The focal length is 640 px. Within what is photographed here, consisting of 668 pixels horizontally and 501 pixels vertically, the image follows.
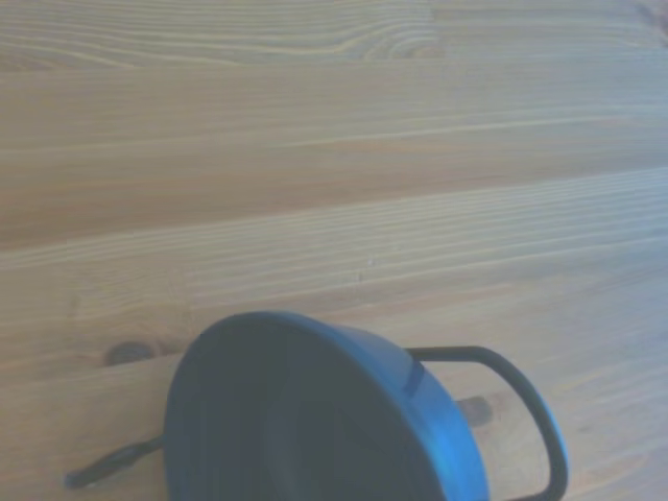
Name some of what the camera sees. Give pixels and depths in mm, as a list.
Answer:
- bowl [324, 418]: 248 mm

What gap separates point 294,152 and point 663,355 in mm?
224

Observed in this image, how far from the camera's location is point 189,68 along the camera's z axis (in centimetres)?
32.2

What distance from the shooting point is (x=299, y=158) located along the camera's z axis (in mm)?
323

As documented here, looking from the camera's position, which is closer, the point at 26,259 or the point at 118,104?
the point at 26,259

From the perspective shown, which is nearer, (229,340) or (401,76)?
(229,340)

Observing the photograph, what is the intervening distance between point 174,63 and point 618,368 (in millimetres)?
275

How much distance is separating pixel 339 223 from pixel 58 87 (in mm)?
145

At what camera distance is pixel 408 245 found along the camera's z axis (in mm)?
325

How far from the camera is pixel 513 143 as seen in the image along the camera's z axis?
0.363 m

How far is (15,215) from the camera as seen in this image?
0.277 m

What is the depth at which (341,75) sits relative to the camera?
13.61 inches

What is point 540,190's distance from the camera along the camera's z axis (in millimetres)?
359

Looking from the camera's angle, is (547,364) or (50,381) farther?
(547,364)

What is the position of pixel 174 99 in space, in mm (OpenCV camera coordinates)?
(-76, -75, 314)

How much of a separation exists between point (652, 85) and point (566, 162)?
0.312 ft

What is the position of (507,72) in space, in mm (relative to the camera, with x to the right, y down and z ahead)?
(103, -107, 378)

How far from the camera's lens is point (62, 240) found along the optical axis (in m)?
0.279
